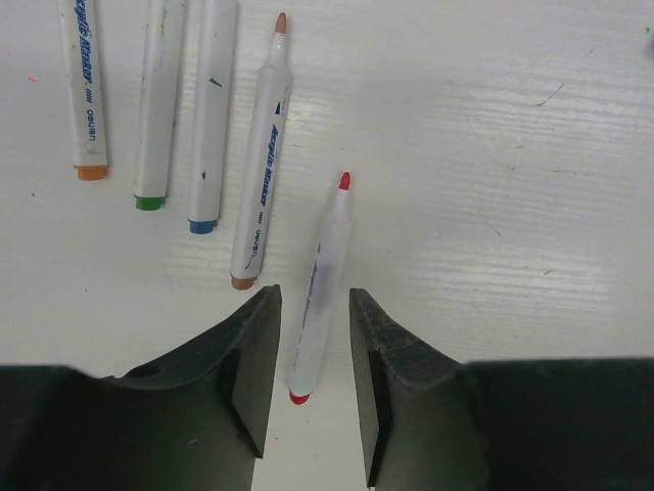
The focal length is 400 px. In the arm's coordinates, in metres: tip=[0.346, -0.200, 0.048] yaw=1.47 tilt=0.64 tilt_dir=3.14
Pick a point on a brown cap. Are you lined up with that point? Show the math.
Brown cap: pixel (241, 283)
Spot straight below the gripper: (322, 269)
Error right in the image ≈ -0.036 m
Error up in the image ≈ -0.006 m
Image right, in the arm's axes = (cos(yaw), sin(yaw)) = (cos(1.47), sin(1.47)) = (0.101, 0.995)
Image up, in the arm's axes = (-sin(yaw), cos(yaw)) = (-0.995, 0.101)
Move = error right × image right + error up × image up = -0.036 × (0.101, 0.995) + (-0.006) × (-0.995, 0.101) = (0.002, -0.036) m
Target = tip + move = (0.346, -0.200) + (0.002, -0.036) = (0.348, -0.236) m
Length of the move = √(0.002² + (-0.036)²) = 0.036 m
Lined up (within 0.02 m)? 0.036 ≥ 0.02, so no
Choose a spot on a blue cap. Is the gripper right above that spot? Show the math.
Blue cap: pixel (198, 227)
Spot straight below the gripper: (322, 269)
Error right in the image ≈ -0.052 m
Error up in the image ≈ 0.021 m
Image right, in the arm's axes = (cos(yaw), sin(yaw)) = (cos(1.47), sin(1.47)) = (0.101, 0.995)
Image up, in the arm's axes = (-sin(yaw), cos(yaw)) = (-0.995, 0.101)
Move = error right × image right + error up × image up = -0.052 × (0.101, 0.995) + 0.021 × (-0.995, 0.101) = (-0.026, -0.050) m
Target = tip + move = (0.346, -0.200) + (-0.026, -0.050) = (0.320, -0.250) m
Length of the move = √((-0.026)² + (-0.050)²) = 0.056 m
Lined up (within 0.02 m)? 0.056 ≥ 0.02, so no
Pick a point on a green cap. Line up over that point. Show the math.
Green cap: pixel (144, 204)
Spot straight below the gripper: (322, 269)
Error right in the image ≈ -0.075 m
Error up in the image ≈ 0.031 m
Image right, in the arm's axes = (cos(yaw), sin(yaw)) = (cos(1.47), sin(1.47)) = (0.101, 0.995)
Image up, in the arm's axes = (-sin(yaw), cos(yaw)) = (-0.995, 0.101)
Move = error right × image right + error up × image up = -0.075 × (0.101, 0.995) + 0.031 × (-0.995, 0.101) = (-0.038, -0.071) m
Target = tip + move = (0.346, -0.200) + (-0.038, -0.071) = (0.308, -0.271) m
Length of the move = √((-0.038)² + (-0.071)²) = 0.081 m
Lined up already (within 0.02 m)? 0.081 ≥ 0.02, so no
